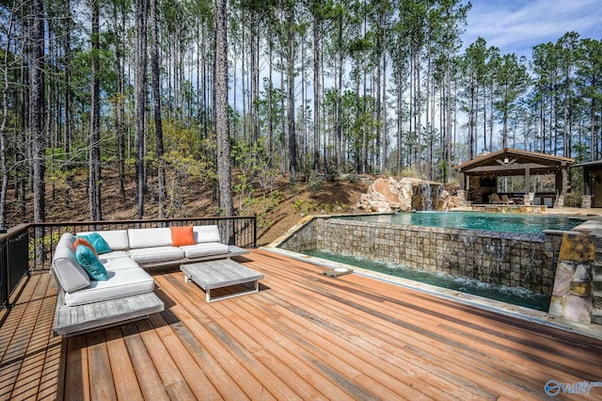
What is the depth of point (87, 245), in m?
3.271
